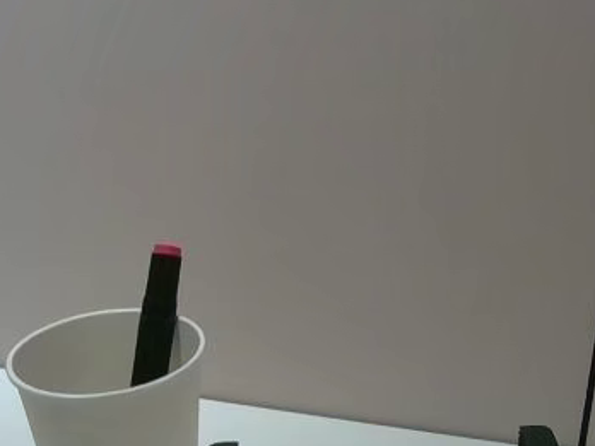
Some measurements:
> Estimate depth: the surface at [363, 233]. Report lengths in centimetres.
Roughly 42.4 cm from the viewpoint.
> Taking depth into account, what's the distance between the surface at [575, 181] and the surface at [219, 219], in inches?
Somewhere around 8.8 in.
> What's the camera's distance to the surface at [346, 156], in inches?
Depth: 16.2 in.
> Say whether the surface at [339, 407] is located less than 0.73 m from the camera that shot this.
Yes.
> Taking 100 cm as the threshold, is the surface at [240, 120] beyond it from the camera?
No.
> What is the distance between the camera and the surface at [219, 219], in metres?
I'd estimate 0.451 m.
